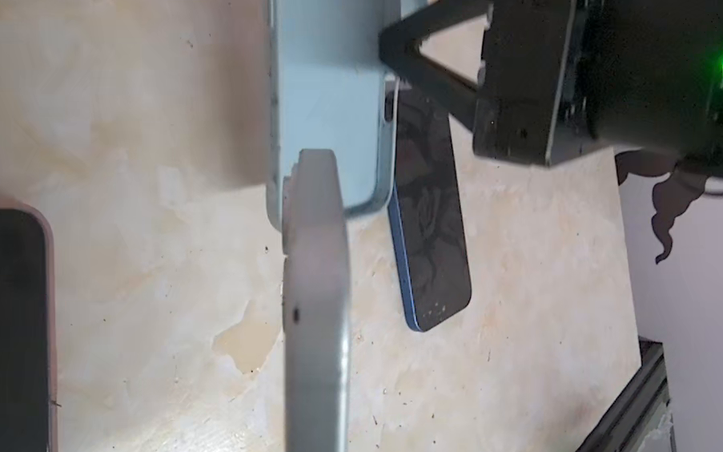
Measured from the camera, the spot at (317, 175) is 8 centimetres away.
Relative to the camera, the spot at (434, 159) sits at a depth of 37 centimetres.
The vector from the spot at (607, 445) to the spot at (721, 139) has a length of 47 centimetres.
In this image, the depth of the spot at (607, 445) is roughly 56 centimetres.
